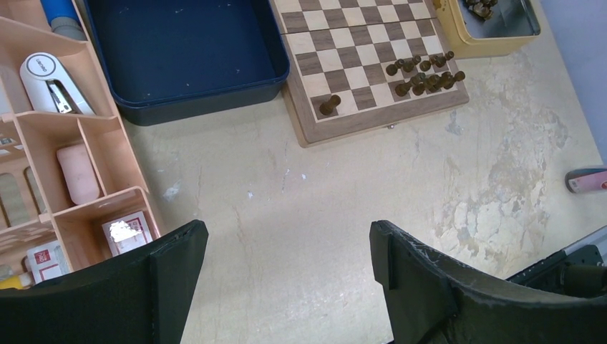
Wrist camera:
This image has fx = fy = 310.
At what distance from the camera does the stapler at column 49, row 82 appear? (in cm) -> 27 centimetres
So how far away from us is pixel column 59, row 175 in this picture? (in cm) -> 26 centimetres
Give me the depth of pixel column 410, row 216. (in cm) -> 43 centimetres
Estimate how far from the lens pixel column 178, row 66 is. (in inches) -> 14 inches
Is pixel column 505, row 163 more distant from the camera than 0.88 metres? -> No
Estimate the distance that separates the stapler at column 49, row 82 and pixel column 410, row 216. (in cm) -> 43 centimetres
